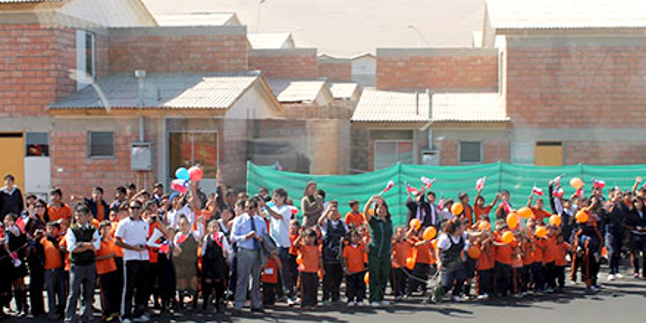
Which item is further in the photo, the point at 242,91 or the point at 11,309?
the point at 242,91

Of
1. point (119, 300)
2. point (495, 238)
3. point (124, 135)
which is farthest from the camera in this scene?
point (124, 135)

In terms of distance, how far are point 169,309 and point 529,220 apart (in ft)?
21.4

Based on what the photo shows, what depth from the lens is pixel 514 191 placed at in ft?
67.2

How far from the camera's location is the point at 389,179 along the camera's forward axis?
19620mm

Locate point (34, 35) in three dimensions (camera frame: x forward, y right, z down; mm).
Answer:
(22979, -7743, -3367)

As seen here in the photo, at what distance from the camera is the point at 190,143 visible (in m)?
23.4

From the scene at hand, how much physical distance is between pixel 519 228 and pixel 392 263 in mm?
2719

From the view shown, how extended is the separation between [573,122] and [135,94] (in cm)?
1315

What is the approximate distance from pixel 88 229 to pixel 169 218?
318 centimetres

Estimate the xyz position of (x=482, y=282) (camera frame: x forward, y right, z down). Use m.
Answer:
(14.33, 2.69, 2.04)

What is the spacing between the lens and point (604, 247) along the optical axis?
17.4m

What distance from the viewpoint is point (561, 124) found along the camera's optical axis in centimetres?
2624

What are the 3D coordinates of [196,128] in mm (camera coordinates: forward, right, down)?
(23263, -3459, -898)

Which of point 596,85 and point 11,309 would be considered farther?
point 596,85

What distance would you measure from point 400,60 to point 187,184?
57.0 feet

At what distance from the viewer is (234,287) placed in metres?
14.0

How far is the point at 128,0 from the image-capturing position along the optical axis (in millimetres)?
28512

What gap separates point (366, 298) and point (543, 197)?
25.5 feet

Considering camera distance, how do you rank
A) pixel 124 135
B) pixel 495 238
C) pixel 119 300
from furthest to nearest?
pixel 124 135 → pixel 495 238 → pixel 119 300

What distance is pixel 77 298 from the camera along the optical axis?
11.6 meters

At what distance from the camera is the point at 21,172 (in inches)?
937

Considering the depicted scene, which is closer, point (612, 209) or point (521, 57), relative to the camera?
point (612, 209)
